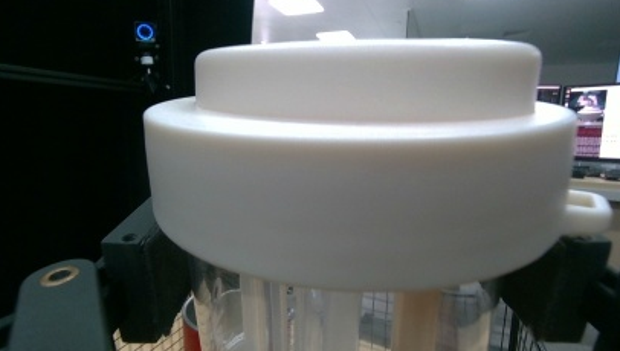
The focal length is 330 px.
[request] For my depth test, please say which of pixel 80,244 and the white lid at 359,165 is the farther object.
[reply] pixel 80,244
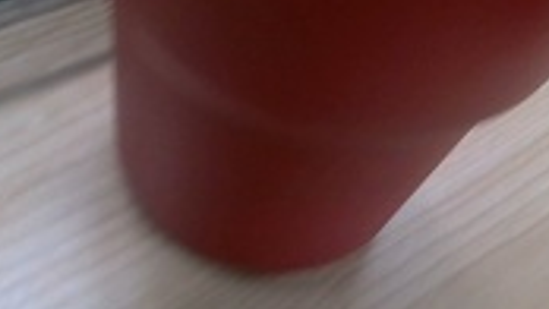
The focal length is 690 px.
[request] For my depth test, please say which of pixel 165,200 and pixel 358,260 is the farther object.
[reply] pixel 358,260
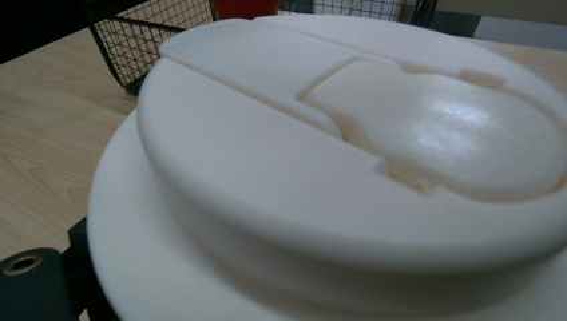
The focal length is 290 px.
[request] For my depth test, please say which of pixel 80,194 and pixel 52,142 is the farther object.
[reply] pixel 52,142
